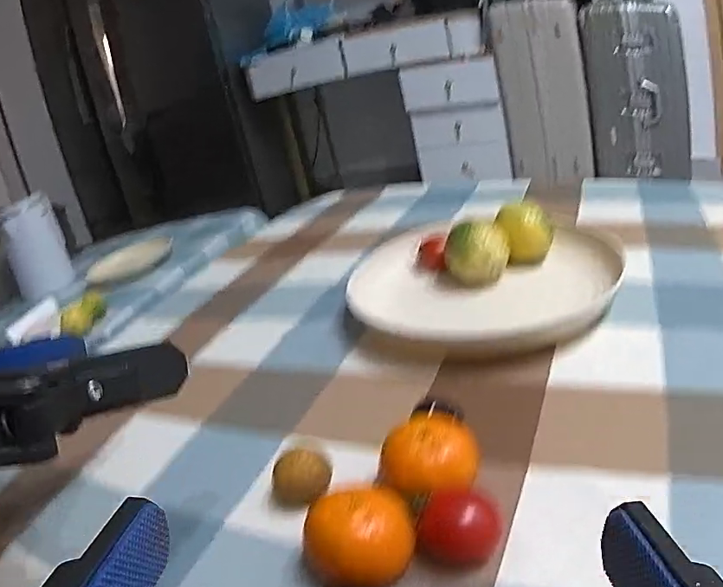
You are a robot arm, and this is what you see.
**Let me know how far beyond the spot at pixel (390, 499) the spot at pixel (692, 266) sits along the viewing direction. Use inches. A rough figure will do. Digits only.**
7

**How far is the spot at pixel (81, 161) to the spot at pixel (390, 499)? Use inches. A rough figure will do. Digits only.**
121

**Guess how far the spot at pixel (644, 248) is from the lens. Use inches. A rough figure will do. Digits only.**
16

